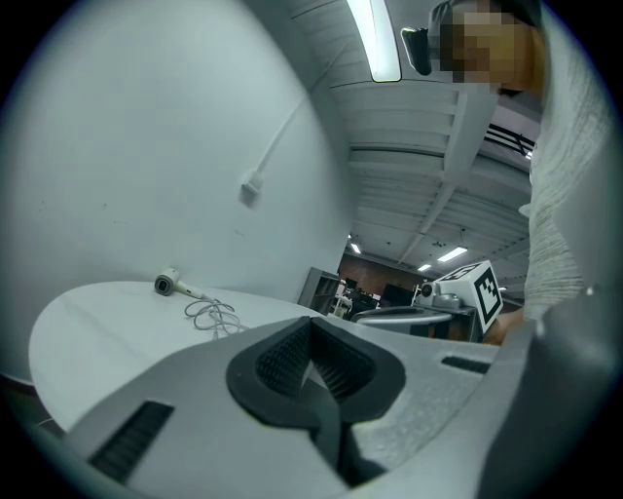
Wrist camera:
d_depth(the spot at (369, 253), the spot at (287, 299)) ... 3.4 meters
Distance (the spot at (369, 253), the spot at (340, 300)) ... 1.9 meters
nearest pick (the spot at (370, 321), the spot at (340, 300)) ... The spot at (370, 321)
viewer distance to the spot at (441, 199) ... 1.6 meters
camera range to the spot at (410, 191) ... 2.0 meters
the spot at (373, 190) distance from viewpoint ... 2.4 meters
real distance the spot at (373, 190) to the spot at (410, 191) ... 0.6 meters
